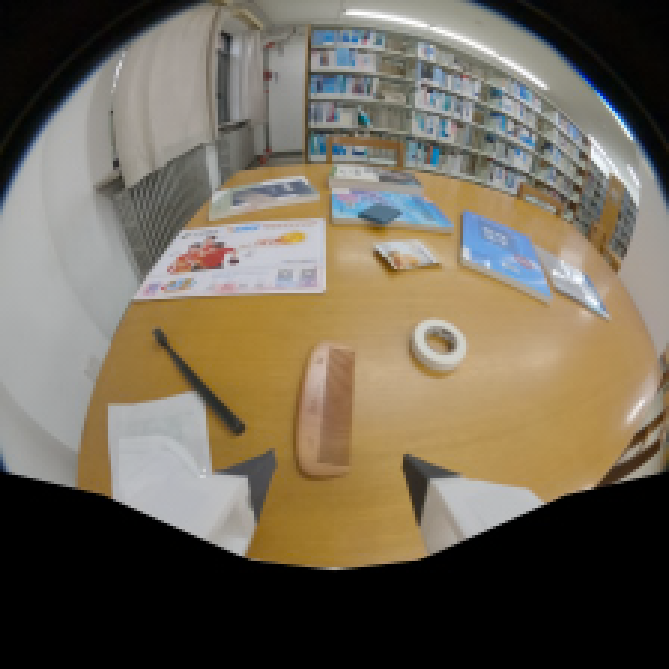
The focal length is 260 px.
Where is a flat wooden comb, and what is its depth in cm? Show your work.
Pixel: (324, 407)
Edge pixels: (300, 409), (351, 412)
Apparent span = √((351 - 300)² + (412 - 409)²) = 51 px
Real span ≈ 4.7 cm
Distance from the camera = focal length · real span / apparent span = 260 · 4.7 / 51 = 24.0 cm
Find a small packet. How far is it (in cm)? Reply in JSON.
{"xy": [404, 255], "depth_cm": 39.3}
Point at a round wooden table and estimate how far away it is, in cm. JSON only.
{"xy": [494, 404], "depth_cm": 24.0}
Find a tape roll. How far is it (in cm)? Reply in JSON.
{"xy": [437, 344], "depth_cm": 29.1}
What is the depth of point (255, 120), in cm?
266.6
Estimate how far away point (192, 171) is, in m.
1.542
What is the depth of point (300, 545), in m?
0.157
